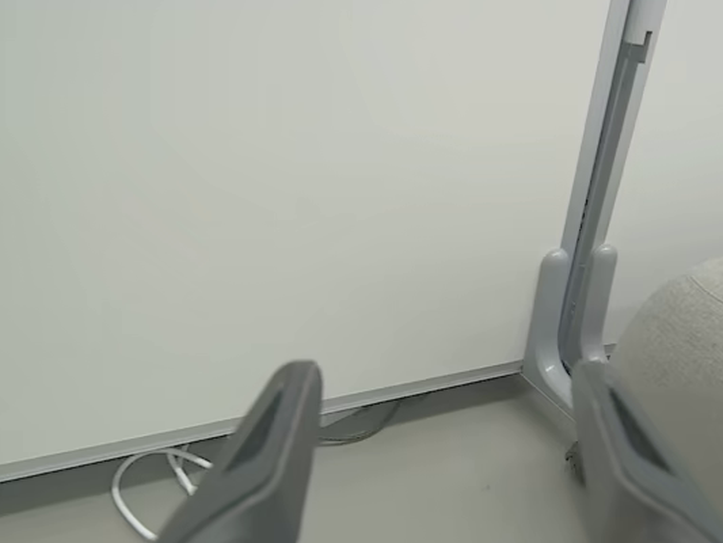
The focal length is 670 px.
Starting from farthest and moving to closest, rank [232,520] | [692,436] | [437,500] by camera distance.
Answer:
[437,500]
[692,436]
[232,520]

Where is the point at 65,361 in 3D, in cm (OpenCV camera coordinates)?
(-27.2, 8.6, 65.7)

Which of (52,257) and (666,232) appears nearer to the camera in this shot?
(52,257)

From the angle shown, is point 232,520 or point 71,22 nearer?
point 232,520

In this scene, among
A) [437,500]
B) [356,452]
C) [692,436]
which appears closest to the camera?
[692,436]

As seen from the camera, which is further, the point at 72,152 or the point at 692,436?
the point at 72,152

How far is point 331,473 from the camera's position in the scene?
0.778 m

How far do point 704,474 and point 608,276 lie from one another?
0.413m

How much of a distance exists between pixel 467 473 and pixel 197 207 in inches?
16.97

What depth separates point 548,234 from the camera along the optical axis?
0.795 m

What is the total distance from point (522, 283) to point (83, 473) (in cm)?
55.8

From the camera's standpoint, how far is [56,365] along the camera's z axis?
657 mm

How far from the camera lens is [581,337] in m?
0.870

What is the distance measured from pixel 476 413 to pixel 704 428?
1.419ft

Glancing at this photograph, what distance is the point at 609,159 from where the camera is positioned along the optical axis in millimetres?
779

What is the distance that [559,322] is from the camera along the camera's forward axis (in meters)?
0.861

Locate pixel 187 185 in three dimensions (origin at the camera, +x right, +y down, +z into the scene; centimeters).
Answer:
(-15.1, -7.5, 62.9)

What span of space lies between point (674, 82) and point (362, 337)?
477mm

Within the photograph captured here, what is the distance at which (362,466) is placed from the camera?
0.793 meters

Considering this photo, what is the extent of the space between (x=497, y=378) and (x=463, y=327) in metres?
0.193

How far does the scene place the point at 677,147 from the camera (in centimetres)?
80.4

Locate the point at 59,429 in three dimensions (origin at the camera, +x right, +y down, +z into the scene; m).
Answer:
(-0.293, 0.157, 0.685)

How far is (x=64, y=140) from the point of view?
1.909ft
